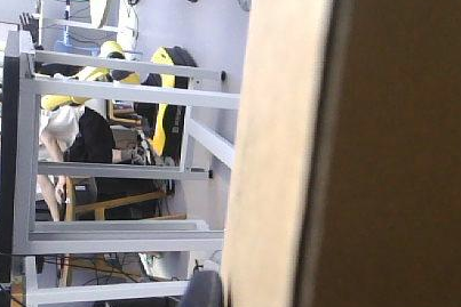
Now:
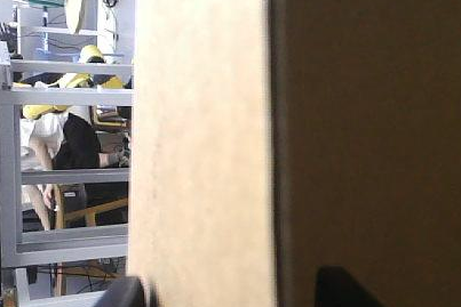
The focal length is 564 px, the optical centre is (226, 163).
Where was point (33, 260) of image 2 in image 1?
[43, 250]
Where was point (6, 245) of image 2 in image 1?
[18, 233]
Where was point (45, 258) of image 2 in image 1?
[54, 248]
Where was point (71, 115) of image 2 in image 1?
[87, 109]
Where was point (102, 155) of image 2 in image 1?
[115, 151]
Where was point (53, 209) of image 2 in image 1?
[63, 201]
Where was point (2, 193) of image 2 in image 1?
[19, 181]
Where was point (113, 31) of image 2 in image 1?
[134, 29]
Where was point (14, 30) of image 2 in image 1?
[36, 21]
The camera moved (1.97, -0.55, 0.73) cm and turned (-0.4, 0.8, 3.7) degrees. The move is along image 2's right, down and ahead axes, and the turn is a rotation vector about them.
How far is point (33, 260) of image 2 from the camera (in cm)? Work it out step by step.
In image 1: (43, 250)
Lens distortion: small
Corrected for the turn = (43, 250) rotated by (0.4, -0.8, -3.7) degrees = (40, 258)
Disparity in x = 40 − 33 = 7 px, too small to triangulate
Estimated depth ≈ 177.5 cm
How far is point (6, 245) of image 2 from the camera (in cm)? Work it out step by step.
In image 1: (18, 233)
Lens distortion: small
Corrected for the turn = (18, 233) rotated by (0.4, -0.8, -3.7) degrees = (14, 243)
Disparity in x = 14 − 6 = 8 px, too small to triangulate
Estimated depth ≈ 167.3 cm
